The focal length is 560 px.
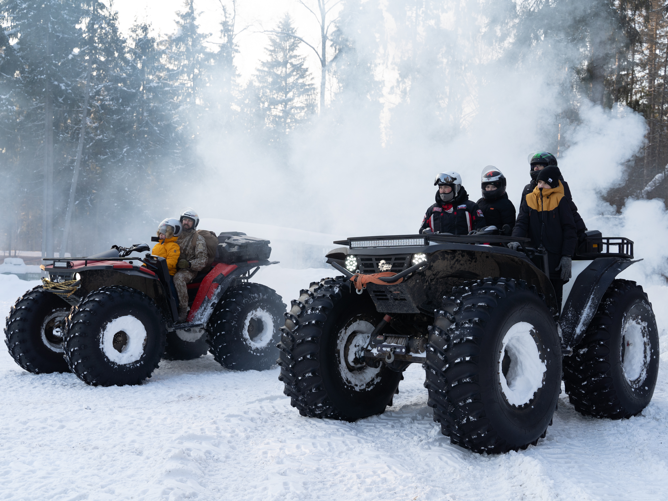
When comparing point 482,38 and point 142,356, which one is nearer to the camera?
point 142,356

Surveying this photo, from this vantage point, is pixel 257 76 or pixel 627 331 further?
pixel 257 76

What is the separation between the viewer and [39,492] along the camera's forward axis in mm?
2686

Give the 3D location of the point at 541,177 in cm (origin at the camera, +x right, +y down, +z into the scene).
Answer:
(167, -58, 454)

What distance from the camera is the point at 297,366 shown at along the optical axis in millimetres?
3909

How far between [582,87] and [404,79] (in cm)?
538

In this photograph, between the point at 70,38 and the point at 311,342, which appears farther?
the point at 70,38

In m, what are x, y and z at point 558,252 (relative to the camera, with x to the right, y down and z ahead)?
(1.76, 0.01, 4.45)

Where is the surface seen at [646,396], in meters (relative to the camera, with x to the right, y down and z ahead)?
(2.47, 1.16, 4.49)

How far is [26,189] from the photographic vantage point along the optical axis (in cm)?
2705

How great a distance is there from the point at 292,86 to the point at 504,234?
30.0 metres

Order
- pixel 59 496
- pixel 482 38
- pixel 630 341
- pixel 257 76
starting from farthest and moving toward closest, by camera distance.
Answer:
pixel 257 76, pixel 482 38, pixel 630 341, pixel 59 496

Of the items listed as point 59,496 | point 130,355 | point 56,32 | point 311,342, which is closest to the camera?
point 59,496

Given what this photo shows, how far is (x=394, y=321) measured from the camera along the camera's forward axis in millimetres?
4295

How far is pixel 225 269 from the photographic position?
6785 millimetres

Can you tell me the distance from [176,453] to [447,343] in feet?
5.38

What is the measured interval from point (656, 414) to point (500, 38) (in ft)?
44.0

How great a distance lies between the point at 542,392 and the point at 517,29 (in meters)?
14.1

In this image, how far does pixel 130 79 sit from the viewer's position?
27.4m

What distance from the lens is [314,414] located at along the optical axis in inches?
159

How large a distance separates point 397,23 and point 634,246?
989 cm

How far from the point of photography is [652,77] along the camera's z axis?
46.6 ft

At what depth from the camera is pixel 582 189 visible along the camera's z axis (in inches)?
568
